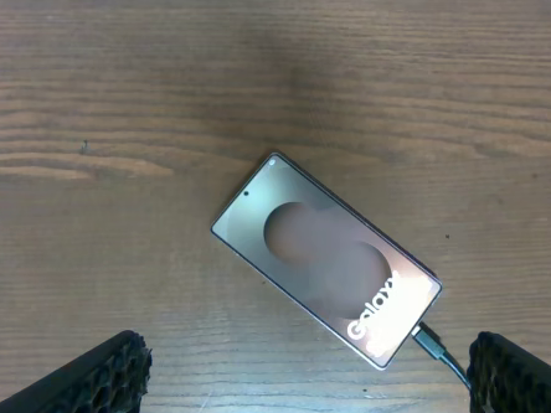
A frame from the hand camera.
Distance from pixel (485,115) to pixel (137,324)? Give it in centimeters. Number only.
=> 31.5
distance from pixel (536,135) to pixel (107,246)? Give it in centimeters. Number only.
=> 34.9
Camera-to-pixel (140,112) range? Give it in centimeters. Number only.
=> 32.2
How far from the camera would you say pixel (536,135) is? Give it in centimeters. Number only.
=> 31.5
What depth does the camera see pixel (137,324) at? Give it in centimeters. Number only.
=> 29.2
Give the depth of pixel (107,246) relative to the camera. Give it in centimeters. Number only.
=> 30.3
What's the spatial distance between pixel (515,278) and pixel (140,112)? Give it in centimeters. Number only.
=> 31.7
